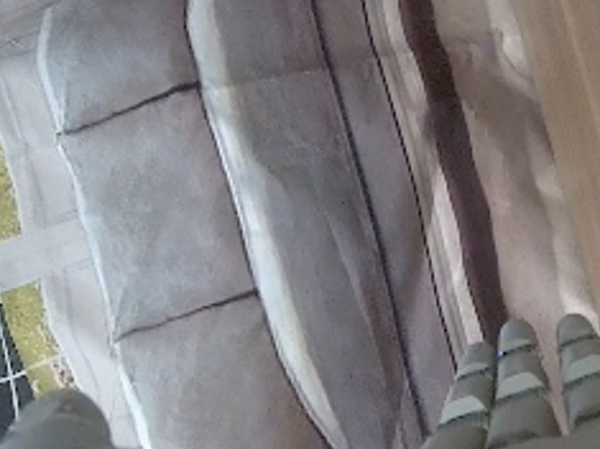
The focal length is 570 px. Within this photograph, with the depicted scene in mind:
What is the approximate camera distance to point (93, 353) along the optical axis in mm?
600

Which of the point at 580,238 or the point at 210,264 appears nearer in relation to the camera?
the point at 580,238

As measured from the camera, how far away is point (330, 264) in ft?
1.798

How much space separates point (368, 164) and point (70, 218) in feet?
0.935

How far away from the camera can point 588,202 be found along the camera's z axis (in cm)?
43.7

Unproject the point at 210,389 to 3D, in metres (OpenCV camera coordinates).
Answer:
(-0.078, 0.141, 0.551)

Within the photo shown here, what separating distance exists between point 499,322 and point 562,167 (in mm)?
149

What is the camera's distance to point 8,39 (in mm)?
672

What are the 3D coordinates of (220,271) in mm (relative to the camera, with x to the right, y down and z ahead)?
(-67, 43, 564)

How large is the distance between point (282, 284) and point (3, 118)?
30.5 centimetres

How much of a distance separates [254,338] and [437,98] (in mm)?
272

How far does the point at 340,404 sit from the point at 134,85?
33.2cm

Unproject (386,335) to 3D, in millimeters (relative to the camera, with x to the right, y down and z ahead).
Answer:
(85, 100, 550)

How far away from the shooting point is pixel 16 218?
2.096ft

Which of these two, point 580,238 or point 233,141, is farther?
point 233,141

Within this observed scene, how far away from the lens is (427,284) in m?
0.549

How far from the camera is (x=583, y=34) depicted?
0.362 meters

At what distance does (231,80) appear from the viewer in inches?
23.07

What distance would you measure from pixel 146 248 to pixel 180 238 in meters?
0.034

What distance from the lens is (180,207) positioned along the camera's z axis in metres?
0.590
